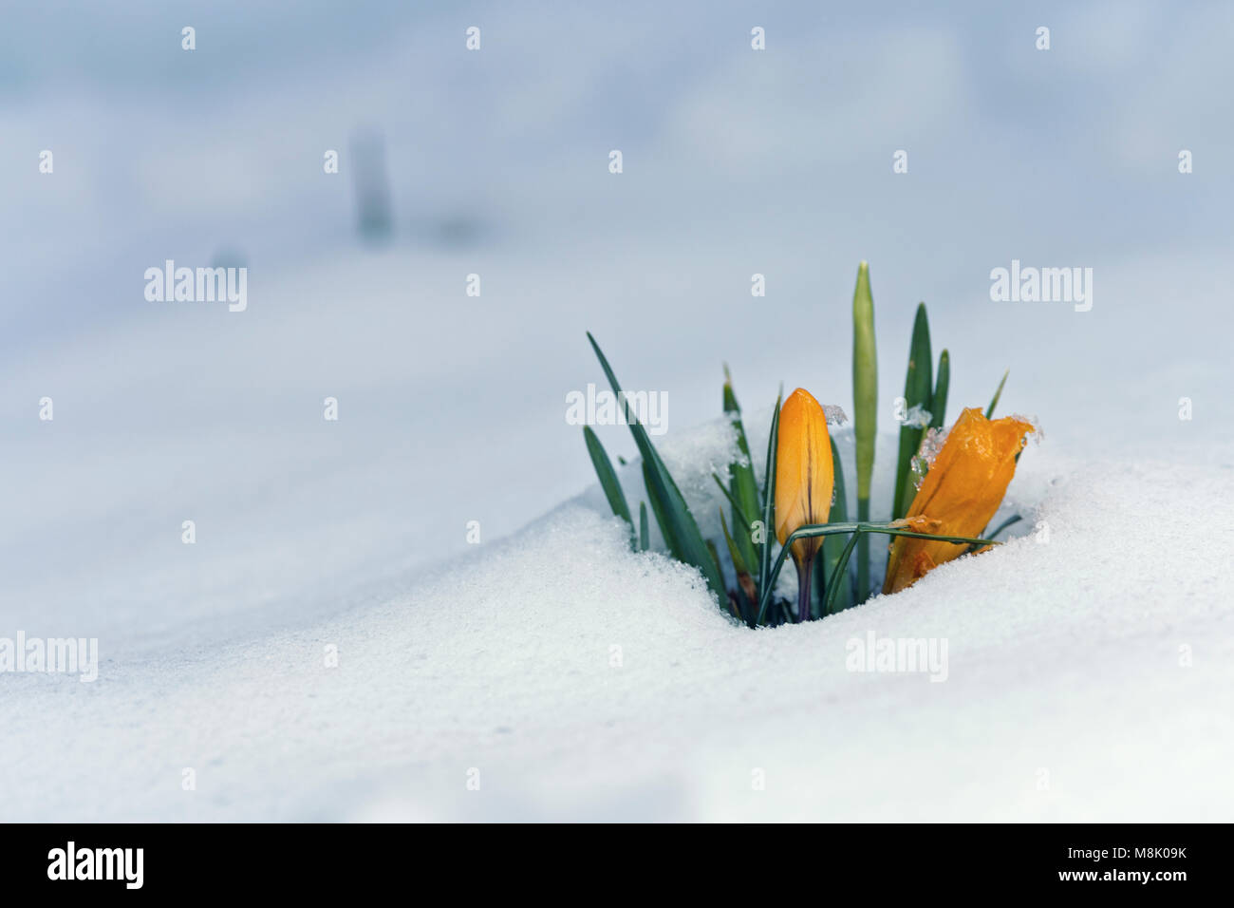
What would you say the width of the narrow pointed leaf at pixel <863, 407> is? Tell me briefly. Answer: About 0.6 cm across.
Before I do anything, I need to know how wide the closed crocus bud at pixel <802, 482> is. Tell me briefly. Answer: 1.2 cm or so.
what length is the closed crocus bud at pixel <802, 482>
Tell me briefly. Answer: It comes to about 5.0 cm.
Let me know the depth of the closed crocus bud at pixel <802, 482>. Tell me briefly. Answer: It's about 29.4 cm away.
Determine the length of the open crocus bloom at pixel <957, 494>. Tell me briefly. Answer: 4.6 cm end to end.
What's the z-distance of the open crocus bloom at pixel <957, 494> from the camera? Tell me briefly. Answer: Around 29.7 cm.
